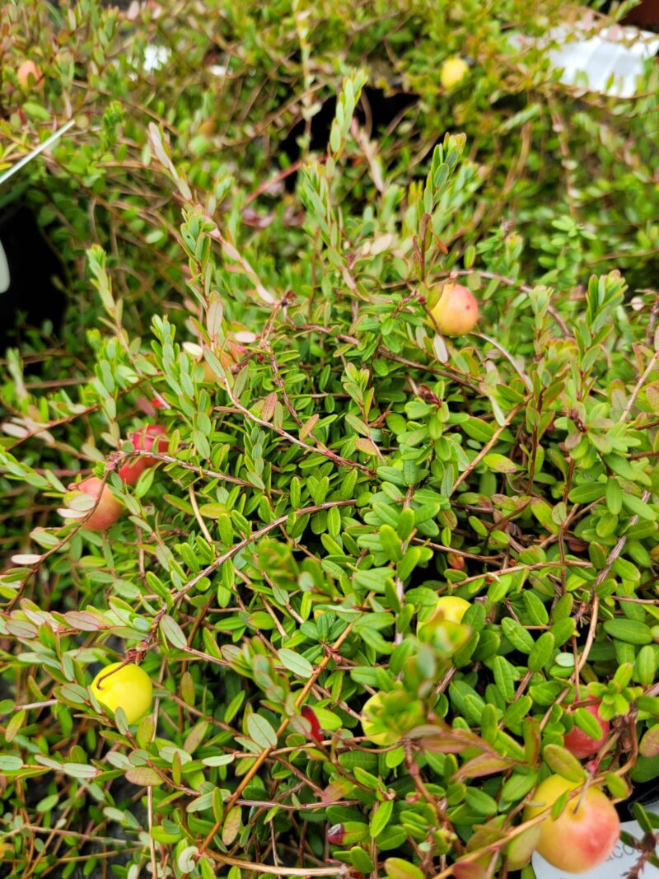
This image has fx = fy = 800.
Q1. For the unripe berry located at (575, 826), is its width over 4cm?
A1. Nope.

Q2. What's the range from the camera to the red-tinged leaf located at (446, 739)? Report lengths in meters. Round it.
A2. About 0.11m.

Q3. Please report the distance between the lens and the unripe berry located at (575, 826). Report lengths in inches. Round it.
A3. The depth is 5in.

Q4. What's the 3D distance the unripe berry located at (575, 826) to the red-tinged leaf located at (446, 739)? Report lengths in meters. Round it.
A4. Around 0.03m.

